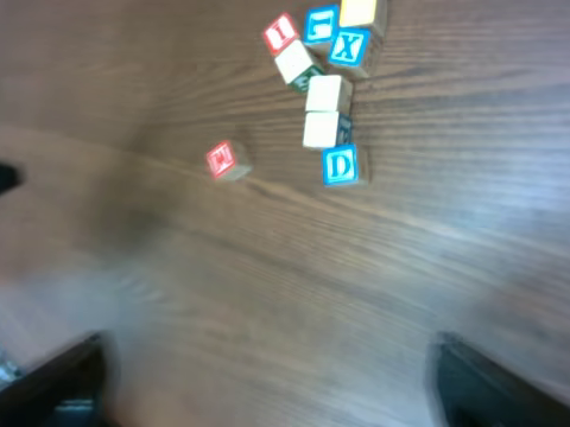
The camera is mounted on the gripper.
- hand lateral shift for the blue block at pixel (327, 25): right by 1.9 inches
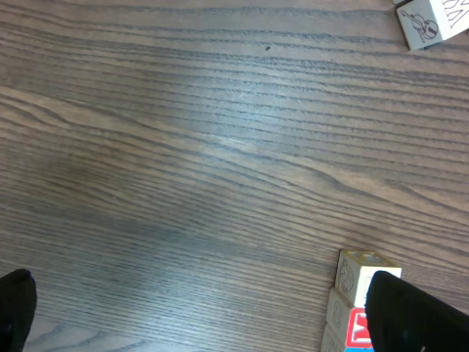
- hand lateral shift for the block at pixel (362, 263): right by 4.5 inches
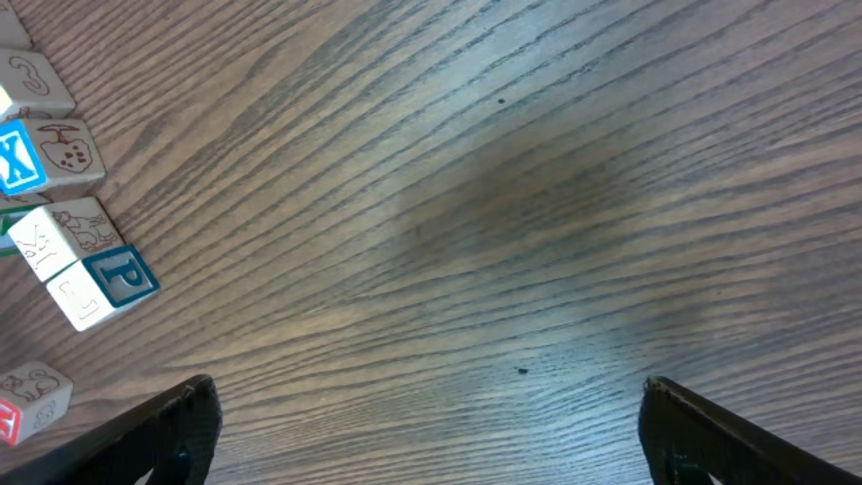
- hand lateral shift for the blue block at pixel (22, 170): left by 7.4 inches
